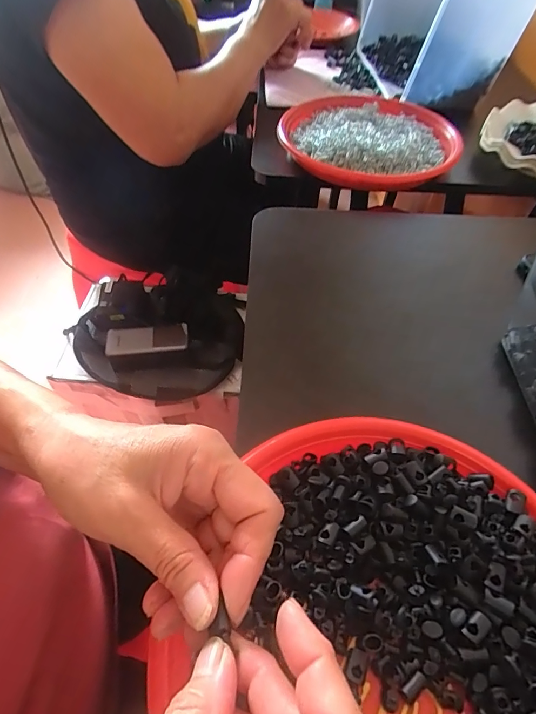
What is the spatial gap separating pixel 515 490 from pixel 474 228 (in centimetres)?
31.6

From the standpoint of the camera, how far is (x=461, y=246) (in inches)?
17.62

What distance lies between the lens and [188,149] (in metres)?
0.573

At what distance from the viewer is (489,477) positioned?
0.872 ft

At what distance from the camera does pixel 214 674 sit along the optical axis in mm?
144

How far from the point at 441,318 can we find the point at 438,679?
295 mm

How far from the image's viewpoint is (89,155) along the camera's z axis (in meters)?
0.634

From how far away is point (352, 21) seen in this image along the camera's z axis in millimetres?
882

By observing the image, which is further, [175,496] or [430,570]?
[430,570]

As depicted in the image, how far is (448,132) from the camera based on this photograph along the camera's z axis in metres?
0.572

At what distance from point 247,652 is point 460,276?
1.246 ft

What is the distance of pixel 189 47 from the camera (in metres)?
0.624

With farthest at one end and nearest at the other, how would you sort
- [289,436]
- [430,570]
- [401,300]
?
1. [401,300]
2. [289,436]
3. [430,570]

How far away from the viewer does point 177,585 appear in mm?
171

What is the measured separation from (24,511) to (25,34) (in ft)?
1.931

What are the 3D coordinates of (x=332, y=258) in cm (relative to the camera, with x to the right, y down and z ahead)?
(6.8, -10.4, 44.8)

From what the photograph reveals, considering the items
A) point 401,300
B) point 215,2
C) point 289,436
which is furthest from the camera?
point 215,2

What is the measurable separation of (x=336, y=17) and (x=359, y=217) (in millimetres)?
709

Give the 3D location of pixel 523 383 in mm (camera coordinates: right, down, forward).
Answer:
(205, 21, 338)

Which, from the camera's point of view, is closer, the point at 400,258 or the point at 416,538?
the point at 416,538

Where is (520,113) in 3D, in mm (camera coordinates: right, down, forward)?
(358, -347, 599)

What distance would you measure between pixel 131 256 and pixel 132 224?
0.069 m

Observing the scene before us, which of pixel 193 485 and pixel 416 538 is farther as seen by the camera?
pixel 416 538
